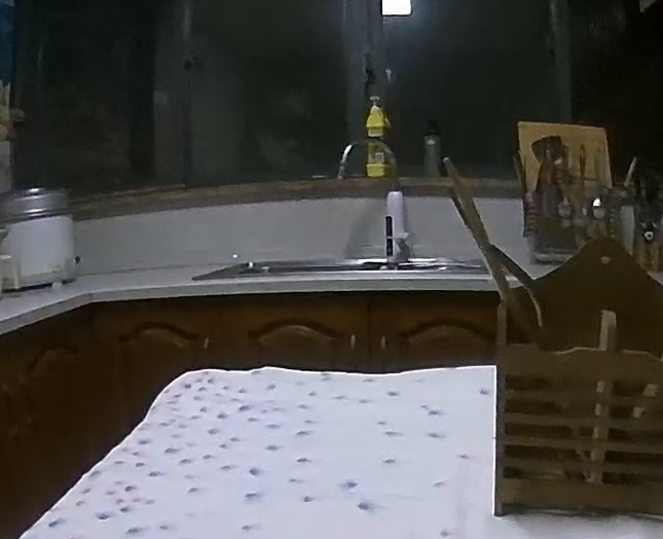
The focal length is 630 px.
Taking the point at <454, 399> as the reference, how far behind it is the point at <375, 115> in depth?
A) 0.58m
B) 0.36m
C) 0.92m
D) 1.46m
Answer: D
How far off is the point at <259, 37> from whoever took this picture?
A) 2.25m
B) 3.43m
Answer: A
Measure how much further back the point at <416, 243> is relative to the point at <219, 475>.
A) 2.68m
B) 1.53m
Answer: B
